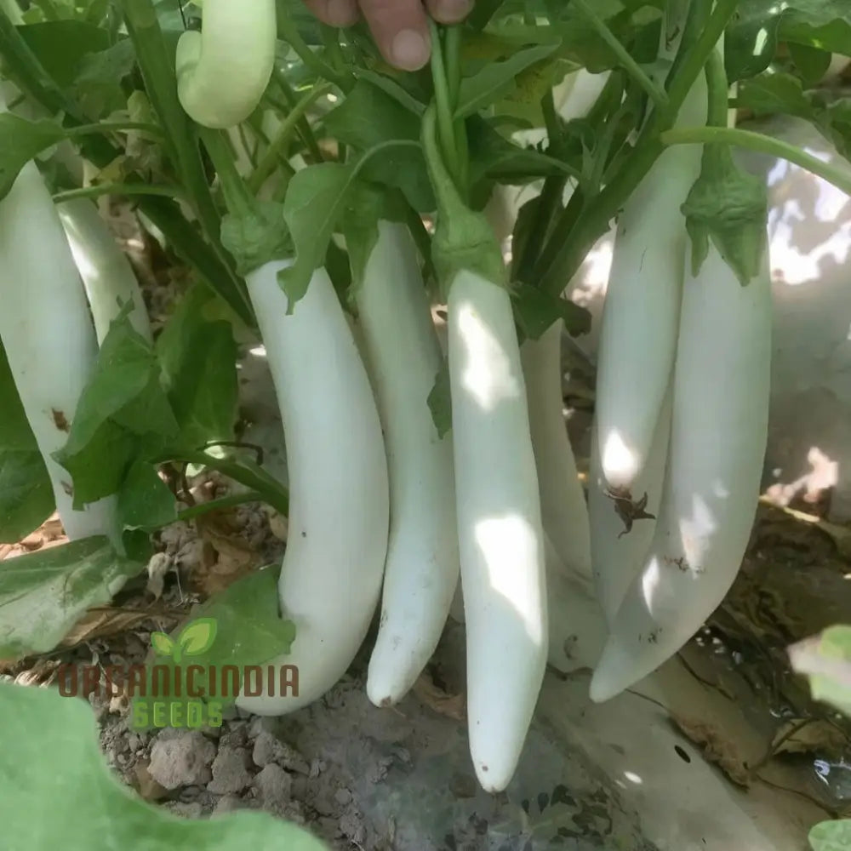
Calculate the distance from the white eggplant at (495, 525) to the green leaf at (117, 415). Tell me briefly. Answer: Around 182 millimeters.
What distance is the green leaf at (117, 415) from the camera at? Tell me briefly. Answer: 660 millimeters or so.
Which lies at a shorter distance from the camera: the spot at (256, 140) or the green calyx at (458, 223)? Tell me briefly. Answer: The green calyx at (458, 223), I think.
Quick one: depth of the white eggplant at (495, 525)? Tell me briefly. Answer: About 602 millimeters from the camera.
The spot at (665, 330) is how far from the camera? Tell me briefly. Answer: 649 millimeters, roughly.
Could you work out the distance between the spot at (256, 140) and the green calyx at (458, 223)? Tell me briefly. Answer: 244 millimeters or so.
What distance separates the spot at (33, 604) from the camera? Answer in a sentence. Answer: I'd say 680 millimeters.
